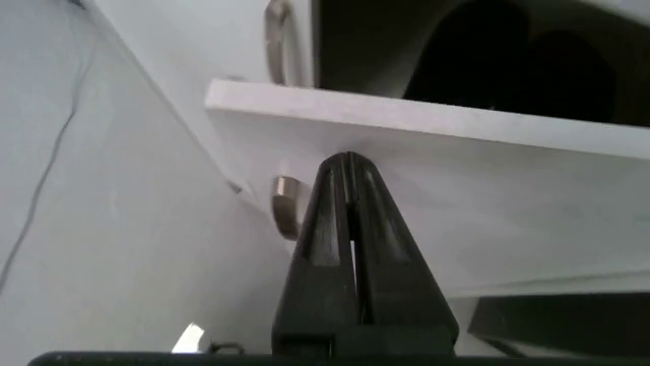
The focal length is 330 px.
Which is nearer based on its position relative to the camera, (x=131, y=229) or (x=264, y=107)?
(x=264, y=107)

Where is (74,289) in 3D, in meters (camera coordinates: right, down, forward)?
(-0.705, 0.305, 0.936)

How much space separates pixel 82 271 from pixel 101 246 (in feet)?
0.272

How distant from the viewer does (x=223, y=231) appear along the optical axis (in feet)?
3.198

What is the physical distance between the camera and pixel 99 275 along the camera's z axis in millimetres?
946

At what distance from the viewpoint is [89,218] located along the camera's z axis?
3.258ft

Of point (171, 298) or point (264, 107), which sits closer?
point (264, 107)

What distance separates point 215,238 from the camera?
96.7 cm

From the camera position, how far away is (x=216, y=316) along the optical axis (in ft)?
2.956

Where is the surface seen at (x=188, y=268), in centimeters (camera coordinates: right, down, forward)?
(-38.3, 24.8, 94.4)

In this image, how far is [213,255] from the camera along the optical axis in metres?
0.954

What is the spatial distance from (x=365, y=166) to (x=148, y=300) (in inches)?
38.65

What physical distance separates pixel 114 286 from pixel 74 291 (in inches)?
4.48

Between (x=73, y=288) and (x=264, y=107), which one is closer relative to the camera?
(x=264, y=107)

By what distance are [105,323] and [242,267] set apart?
39.8 cm

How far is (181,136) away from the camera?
1053 millimetres

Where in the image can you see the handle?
(287, 198)

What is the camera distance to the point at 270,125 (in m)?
0.154
